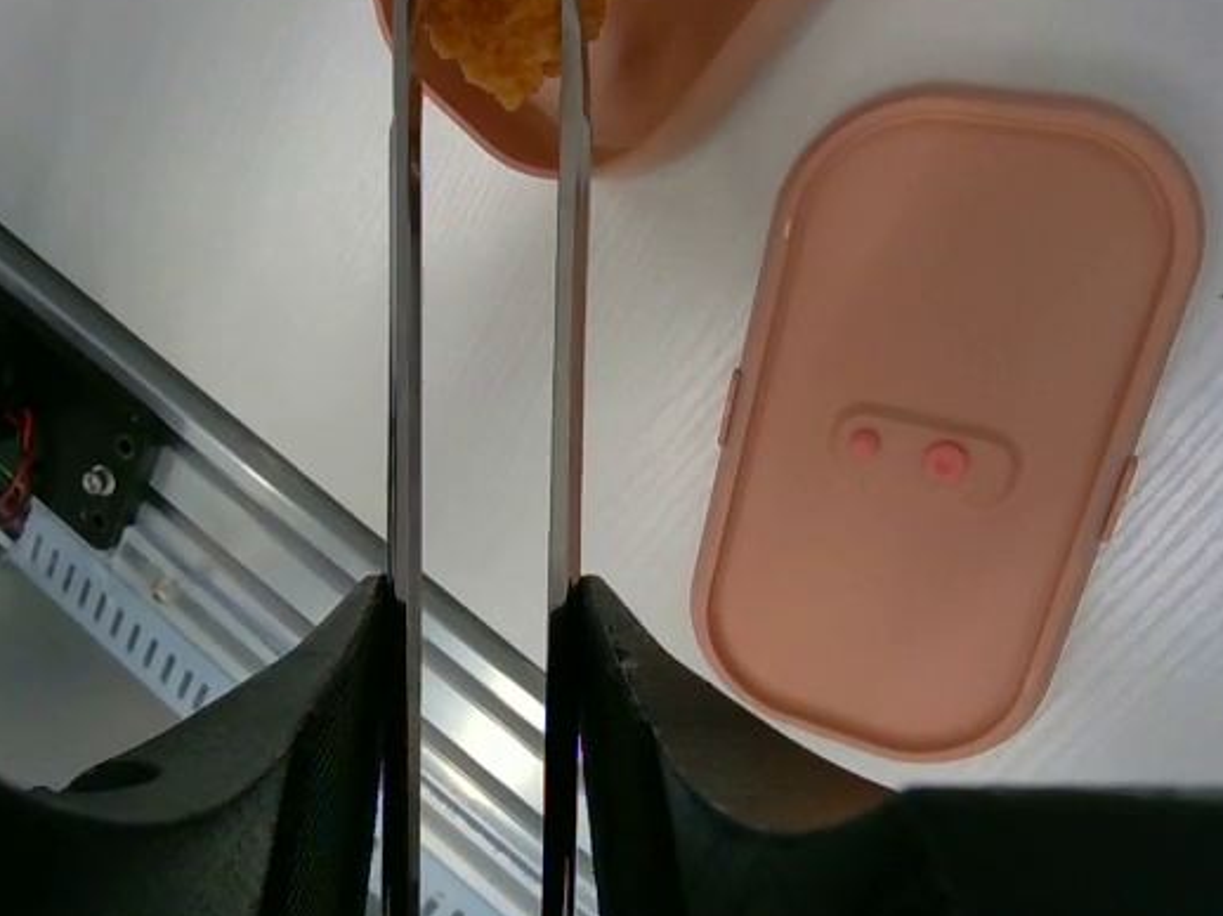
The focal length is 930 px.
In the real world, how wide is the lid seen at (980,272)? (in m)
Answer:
about 0.102 m
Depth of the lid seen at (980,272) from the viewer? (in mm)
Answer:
about 236 mm
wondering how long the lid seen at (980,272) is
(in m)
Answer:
about 0.184 m
